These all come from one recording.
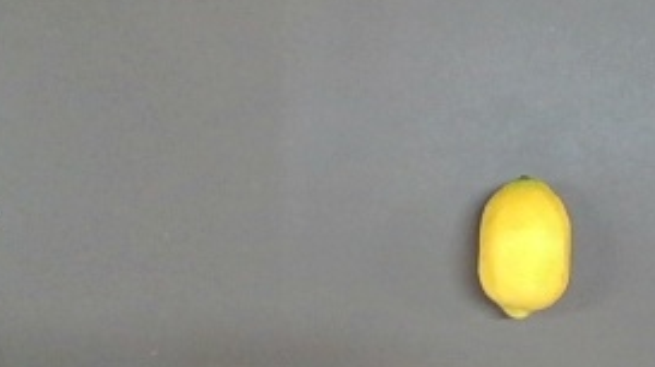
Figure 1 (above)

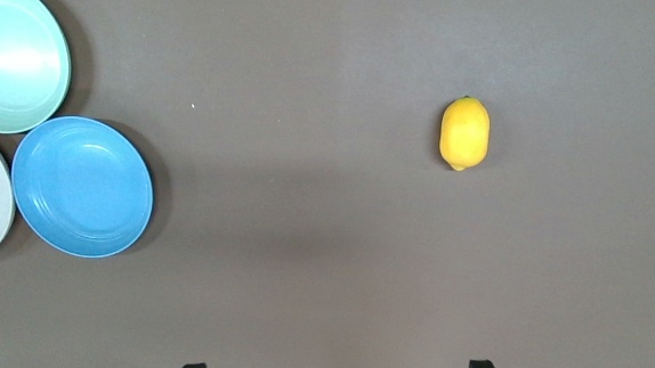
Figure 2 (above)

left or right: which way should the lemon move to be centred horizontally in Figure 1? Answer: left
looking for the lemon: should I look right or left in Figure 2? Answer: right
